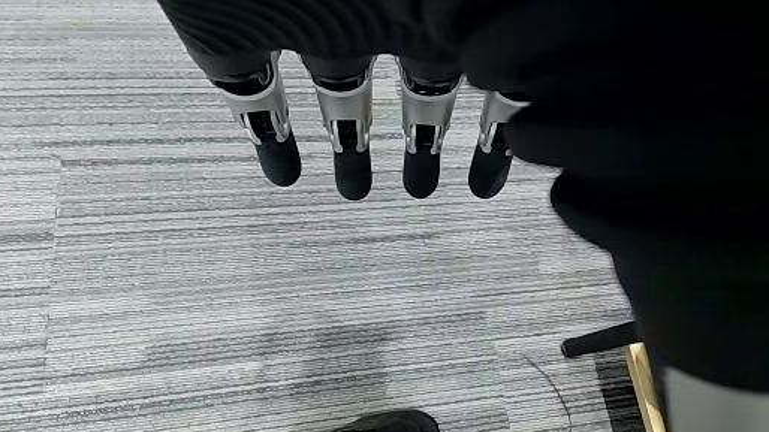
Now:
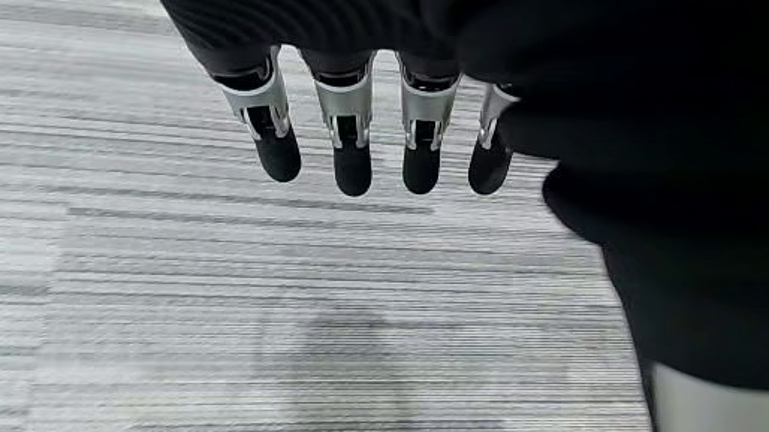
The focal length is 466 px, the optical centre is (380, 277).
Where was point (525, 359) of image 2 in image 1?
[500, 259]
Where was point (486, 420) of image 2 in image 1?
[469, 313]
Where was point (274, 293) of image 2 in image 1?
[263, 221]
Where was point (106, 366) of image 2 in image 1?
[116, 297]
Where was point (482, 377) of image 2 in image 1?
[462, 277]
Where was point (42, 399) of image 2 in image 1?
[59, 332]
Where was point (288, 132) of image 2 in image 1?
on the gripper
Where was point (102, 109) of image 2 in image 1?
[80, 69]
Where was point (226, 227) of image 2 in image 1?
[211, 166]
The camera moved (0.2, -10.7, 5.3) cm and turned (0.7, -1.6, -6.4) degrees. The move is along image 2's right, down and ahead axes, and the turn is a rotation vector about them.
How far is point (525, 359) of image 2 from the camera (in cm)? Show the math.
In image 1: (500, 259)
Lens distortion: small
With the camera's turn undone = (500, 259) rotated by (-0.7, 1.6, 6.4) degrees = (515, 279)
Shift in y = 279 - 359 = -80 px
Pixels from centre = 279 - 277 = 2 px
Depth = (focal length * move down - pixels from centre * move ahead) / shift = (466 * (-10.7) - 2 * 5.3) / (-80) = (-4986.2 - 10.6) / (-80) = -4996.8 / (-80) = 62.5 cm
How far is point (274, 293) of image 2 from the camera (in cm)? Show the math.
In image 1: (263, 221)
Lens distortion: small
With the camera's turn undone = (263, 221) rotated by (-0.7, 1.6, 6.4) degrees = (283, 215)
Shift in y = 215 - 293 = -78 px
Pixels from centre = 215 - 277 = -62 px
Depth = (focal length * move down - pixels from centre * move ahead) / shift = (466 * (-10.7) - (-62) * 5.3) / (-78) = (-4986.2 - (-328.6)) / (-78) = -4657.6 / (-78) = 59.7 cm
